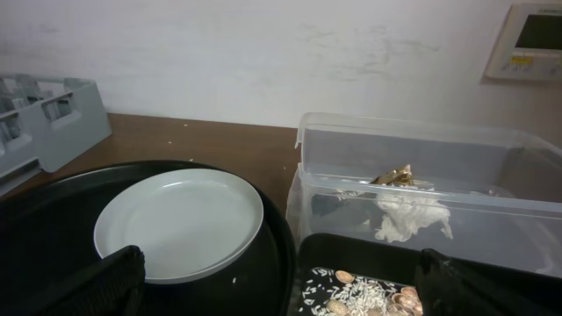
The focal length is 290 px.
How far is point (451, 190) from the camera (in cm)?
43.6
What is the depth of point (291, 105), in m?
0.598
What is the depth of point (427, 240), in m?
0.287
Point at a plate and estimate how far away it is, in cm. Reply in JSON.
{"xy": [188, 214], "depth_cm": 35.4}
